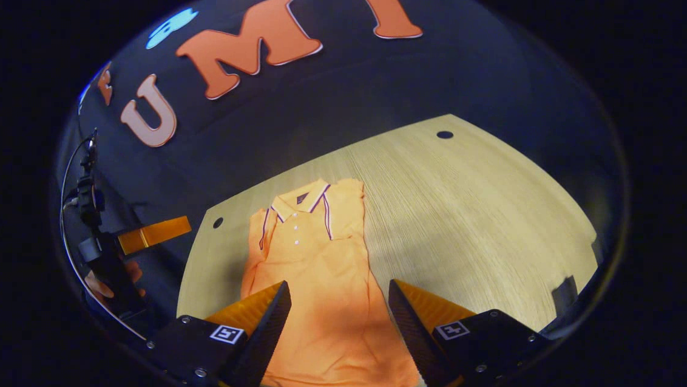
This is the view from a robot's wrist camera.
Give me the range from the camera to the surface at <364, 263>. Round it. It's roughly 31 cm from the lens.
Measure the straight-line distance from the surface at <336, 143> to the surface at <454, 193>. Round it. Just about 42 cm.
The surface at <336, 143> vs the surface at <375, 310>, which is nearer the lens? Pretty sure it's the surface at <375, 310>.
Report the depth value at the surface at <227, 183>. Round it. About 65 cm.
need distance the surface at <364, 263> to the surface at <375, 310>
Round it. My estimate is 9 cm.
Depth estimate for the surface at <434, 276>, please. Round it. I'd estimate 25 cm.
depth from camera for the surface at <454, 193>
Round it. Roughly 36 cm from the viewpoint.
